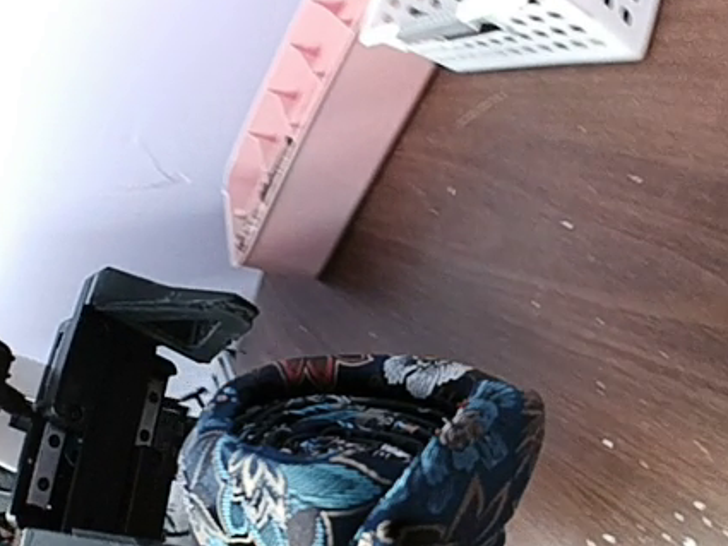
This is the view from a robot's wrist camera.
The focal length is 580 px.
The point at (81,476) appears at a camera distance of 0.220m.
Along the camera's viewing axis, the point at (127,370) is 0.251m out.
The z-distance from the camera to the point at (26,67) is 0.628m.
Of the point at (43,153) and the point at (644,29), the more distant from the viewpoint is the point at (43,153).
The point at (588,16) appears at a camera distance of 0.245m.
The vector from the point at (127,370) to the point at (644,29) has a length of 0.309m.
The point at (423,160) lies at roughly 0.450m from the camera.
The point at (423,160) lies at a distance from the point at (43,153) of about 0.513m.
